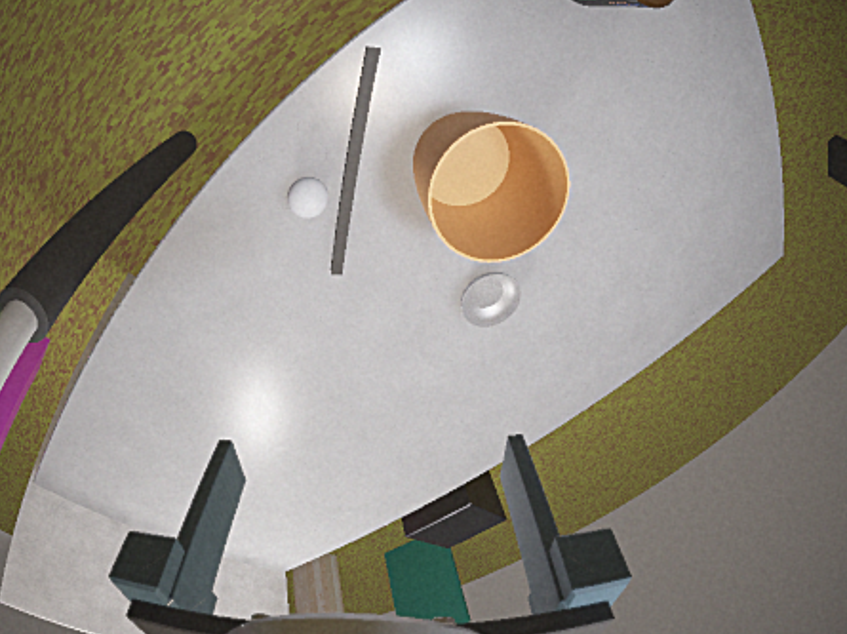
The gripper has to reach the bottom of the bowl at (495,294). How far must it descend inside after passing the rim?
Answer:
Roughly 0.019 meters.
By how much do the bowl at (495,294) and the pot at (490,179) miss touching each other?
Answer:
Roughly 0.080 meters.
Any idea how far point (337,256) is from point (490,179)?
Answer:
Roughly 0.186 meters.
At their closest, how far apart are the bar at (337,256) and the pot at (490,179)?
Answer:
Roughly 0.051 meters.
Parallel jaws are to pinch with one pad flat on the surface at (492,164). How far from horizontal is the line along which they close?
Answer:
Roughly 90 degrees.
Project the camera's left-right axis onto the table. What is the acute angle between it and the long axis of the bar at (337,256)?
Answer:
Roughly 77 degrees.
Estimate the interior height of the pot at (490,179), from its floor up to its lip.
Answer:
Roughly 0.106 meters.
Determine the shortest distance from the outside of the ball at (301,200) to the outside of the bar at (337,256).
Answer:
Roughly 0.014 meters.
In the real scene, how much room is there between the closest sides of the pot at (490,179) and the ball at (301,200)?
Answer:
Roughly 0.084 meters.
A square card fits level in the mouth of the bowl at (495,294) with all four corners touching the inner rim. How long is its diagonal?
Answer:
Roughly 0.078 meters.
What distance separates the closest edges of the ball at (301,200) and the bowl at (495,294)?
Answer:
Roughly 0.196 meters.
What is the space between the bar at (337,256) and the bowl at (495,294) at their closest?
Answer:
Roughly 0.148 meters.
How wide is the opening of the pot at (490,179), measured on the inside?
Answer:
Roughly 0.124 meters.
